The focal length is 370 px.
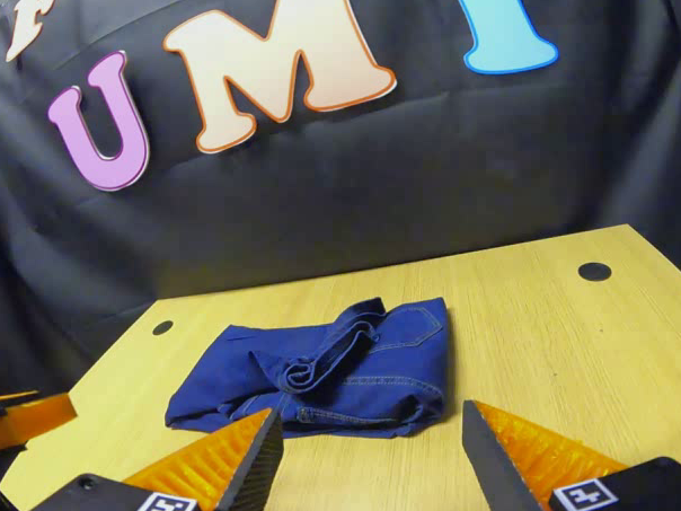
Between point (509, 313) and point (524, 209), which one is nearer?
point (509, 313)

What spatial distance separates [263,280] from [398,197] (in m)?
0.341

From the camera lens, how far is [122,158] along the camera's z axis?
638 mm

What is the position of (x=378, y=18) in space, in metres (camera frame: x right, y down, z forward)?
(0.052, -0.443, 0.474)

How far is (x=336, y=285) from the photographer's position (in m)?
0.690

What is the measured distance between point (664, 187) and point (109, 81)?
119.3 centimetres

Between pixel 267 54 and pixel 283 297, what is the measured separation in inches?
20.23

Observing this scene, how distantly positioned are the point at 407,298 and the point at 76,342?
3.465 feet

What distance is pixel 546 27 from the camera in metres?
0.424

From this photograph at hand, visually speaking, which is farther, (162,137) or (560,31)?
(162,137)

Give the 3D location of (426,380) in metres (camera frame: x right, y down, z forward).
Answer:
(0.087, 0.147, 0.345)

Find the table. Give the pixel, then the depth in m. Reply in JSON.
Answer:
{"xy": [606, 375], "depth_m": 0.311}

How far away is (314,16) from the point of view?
482 millimetres

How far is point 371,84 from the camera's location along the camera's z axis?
1.731ft

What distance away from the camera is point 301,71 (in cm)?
53.2

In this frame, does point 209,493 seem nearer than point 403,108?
Yes

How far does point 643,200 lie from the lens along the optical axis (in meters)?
0.549

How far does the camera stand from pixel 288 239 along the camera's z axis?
0.692m
